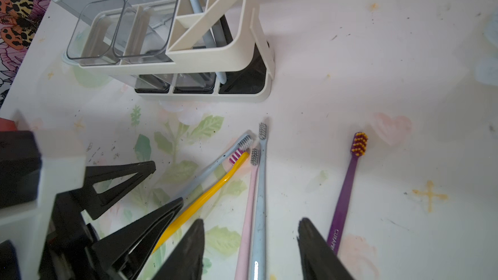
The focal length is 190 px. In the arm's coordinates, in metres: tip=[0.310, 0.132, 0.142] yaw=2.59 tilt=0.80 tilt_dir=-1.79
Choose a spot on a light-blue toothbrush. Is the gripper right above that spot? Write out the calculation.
Light-blue toothbrush: pixel (258, 239)
Going straight down, the gripper lands at: (290, 198)
Error right in the image: about -0.035 m
Error up in the image: about -0.040 m
Image right, in the arm's axes = (cos(yaw), sin(yaw)) = (cos(2.59), sin(2.59)) = (-0.852, 0.524)
Image up, in the arm's axes = (-sin(yaw), cos(yaw)) = (-0.524, -0.852)
Move = error right * image right + error up * image up = -0.035 * (-0.852, 0.524) + (-0.040) * (-0.524, -0.852) = (0.051, 0.016) m
Goal = tip + move = (0.310, 0.132) + (0.051, 0.016) = (0.361, 0.148) m
Length of the move = sqrt(0.051^2 + 0.016^2) = 0.053 m
Lined up (within 0.02 m)? 0.053 >= 0.02, so no
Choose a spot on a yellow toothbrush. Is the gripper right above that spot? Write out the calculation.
Yellow toothbrush: pixel (181, 220)
Going straight down, the gripper lands at: (290, 198)
Error right in the image: about -0.138 m
Error up in the image: about -0.028 m
Image right, in the arm's axes = (cos(yaw), sin(yaw)) = (cos(2.59), sin(2.59)) = (-0.852, 0.524)
Image up, in the arm's axes = (-sin(yaw), cos(yaw)) = (-0.524, -0.852)
Move = error right * image right + error up * image up = -0.138 * (-0.852, 0.524) + (-0.028) * (-0.524, -0.852) = (0.132, -0.048) m
Goal = tip + move = (0.310, 0.132) + (0.132, -0.048) = (0.442, 0.084) m
Length of the move = sqrt(0.132^2 + (-0.048)^2) = 0.140 m
Lined up (within 0.02 m)? 0.140 >= 0.02, so no
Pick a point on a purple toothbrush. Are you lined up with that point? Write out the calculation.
Purple toothbrush: pixel (361, 137)
Going straight down, the gripper lands at: (290, 198)
Error right in the image: about 0.078 m
Error up in the image: about 0.060 m
Image right, in the arm's axes = (cos(yaw), sin(yaw)) = (cos(2.59), sin(2.59)) = (-0.852, 0.524)
Image up, in the arm's axes = (-sin(yaw), cos(yaw)) = (-0.524, -0.852)
Move = error right * image right + error up * image up = 0.078 * (-0.852, 0.524) + 0.060 * (-0.524, -0.852) = (-0.098, -0.010) m
Goal = tip + move = (0.310, 0.132) + (-0.098, -0.010) = (0.212, 0.122) m
Length of the move = sqrt((-0.098)^2 + (-0.010)^2) = 0.099 m
Lined up (within 0.02 m)? 0.099 >= 0.02, so no
